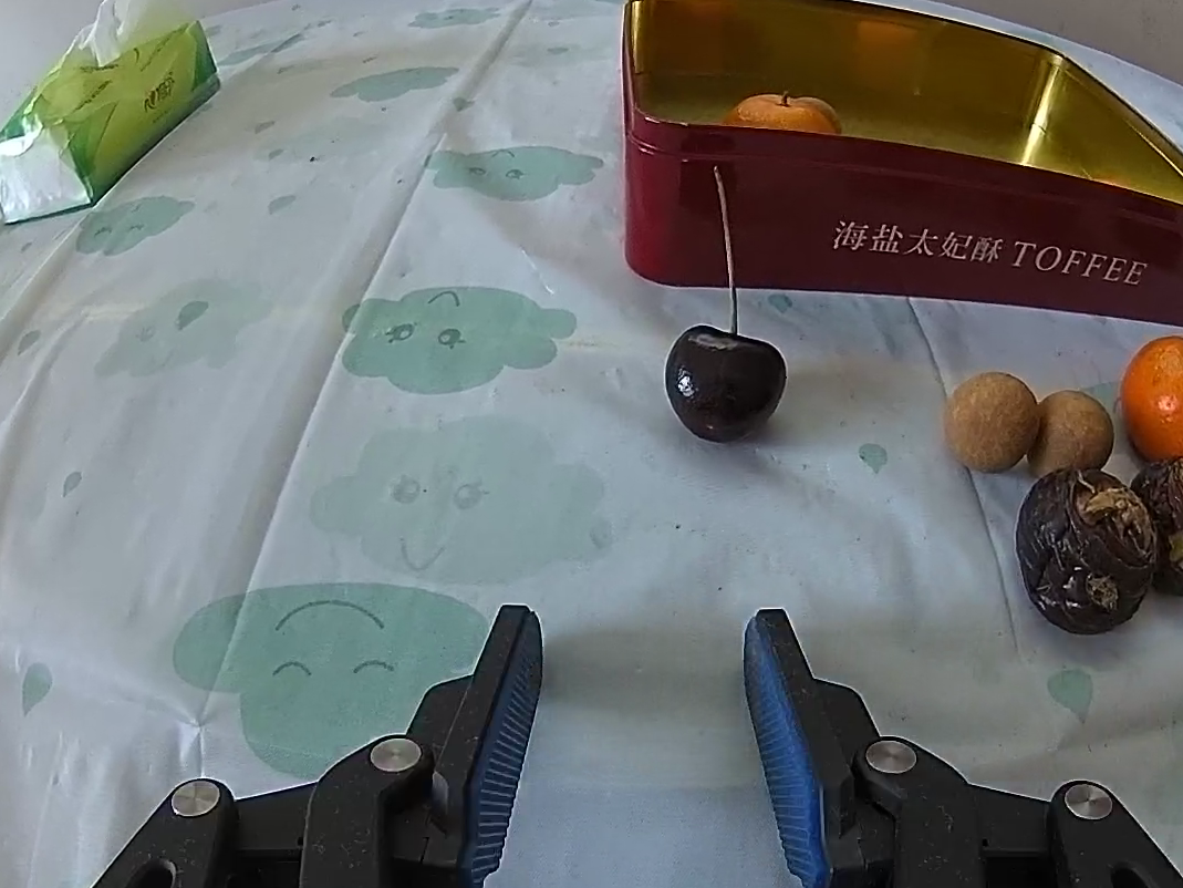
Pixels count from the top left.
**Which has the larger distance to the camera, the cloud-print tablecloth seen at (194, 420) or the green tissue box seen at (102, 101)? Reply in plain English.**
In terms of distance to the camera, between the cloud-print tablecloth seen at (194, 420) and the green tissue box seen at (102, 101) the larger belongs to the green tissue box.

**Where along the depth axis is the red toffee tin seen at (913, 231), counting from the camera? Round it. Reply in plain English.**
In this image, the depth of the red toffee tin seen at (913, 231) is roughly 18 cm.

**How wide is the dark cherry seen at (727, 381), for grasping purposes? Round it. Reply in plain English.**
The real width of the dark cherry seen at (727, 381) is roughly 3 cm.

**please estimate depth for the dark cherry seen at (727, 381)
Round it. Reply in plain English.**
Seen from the camera, the dark cherry seen at (727, 381) lies at a depth of 15 cm.

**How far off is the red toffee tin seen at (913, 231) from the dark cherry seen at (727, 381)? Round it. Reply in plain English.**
Measured point to point, the dark cherry seen at (727, 381) and the red toffee tin seen at (913, 231) are 8 cm apart.

